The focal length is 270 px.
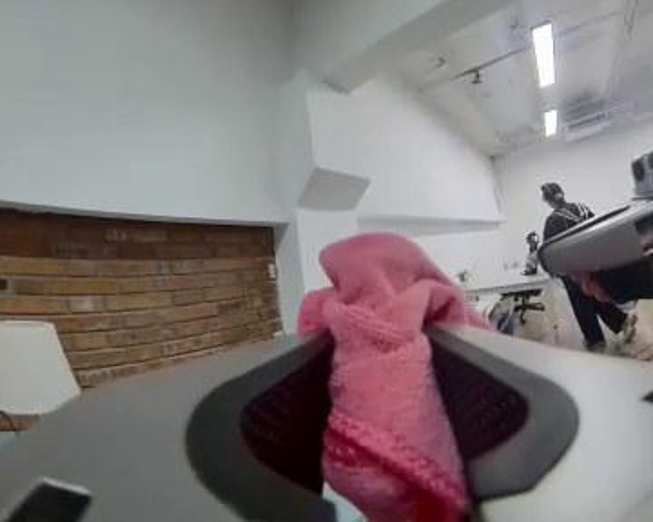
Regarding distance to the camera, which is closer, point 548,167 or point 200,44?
point 200,44

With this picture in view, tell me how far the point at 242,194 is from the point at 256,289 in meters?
0.413

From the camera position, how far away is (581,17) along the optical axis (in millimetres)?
1287

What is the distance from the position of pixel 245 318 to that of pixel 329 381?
1117 mm

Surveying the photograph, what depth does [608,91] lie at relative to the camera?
2.500 metres

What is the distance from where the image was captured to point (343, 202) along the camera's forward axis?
131.9 centimetres

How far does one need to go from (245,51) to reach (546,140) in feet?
17.773

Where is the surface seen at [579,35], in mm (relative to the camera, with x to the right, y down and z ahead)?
(2820, -2363, 1572)

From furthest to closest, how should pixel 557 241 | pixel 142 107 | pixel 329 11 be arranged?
1. pixel 329 11
2. pixel 142 107
3. pixel 557 241

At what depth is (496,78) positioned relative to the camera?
2.469 meters

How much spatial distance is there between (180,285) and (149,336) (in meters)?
0.207

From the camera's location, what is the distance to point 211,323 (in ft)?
3.462

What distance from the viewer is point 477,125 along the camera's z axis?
3439 millimetres

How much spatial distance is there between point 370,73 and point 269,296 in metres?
1.158

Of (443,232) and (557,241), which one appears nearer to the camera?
(557,241)

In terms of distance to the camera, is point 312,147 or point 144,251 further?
point 312,147

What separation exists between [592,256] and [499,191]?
5548 millimetres

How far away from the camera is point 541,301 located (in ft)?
9.556

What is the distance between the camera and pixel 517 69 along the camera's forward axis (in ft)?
7.500

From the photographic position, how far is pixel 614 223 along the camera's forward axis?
4.90 inches

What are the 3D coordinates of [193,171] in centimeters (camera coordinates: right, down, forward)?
(-48.5, -30.0, 90.6)

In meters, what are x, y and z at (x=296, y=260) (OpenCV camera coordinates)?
(-0.127, -0.002, 1.182)

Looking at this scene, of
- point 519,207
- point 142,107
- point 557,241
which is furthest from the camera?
point 519,207
